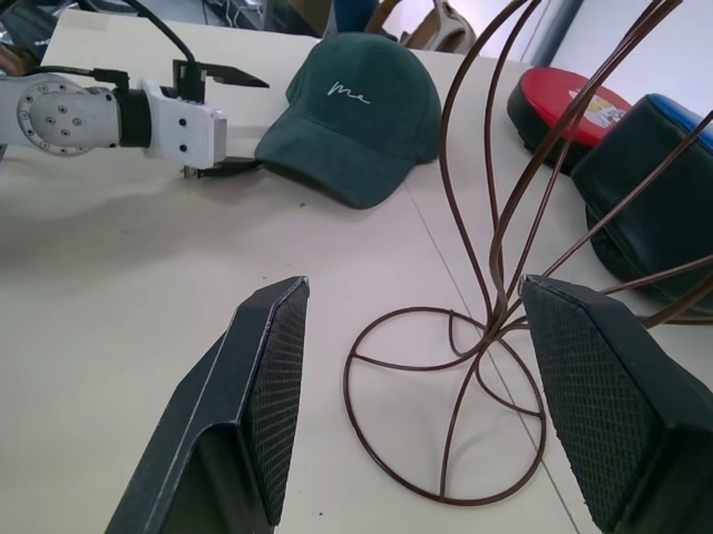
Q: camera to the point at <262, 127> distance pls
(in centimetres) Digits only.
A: 49
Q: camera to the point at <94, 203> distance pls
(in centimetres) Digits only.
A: 38
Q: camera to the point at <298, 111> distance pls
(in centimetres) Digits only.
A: 46
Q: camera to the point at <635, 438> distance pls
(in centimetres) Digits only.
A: 6
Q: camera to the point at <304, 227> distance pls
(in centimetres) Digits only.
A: 42
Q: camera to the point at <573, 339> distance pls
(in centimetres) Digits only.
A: 8
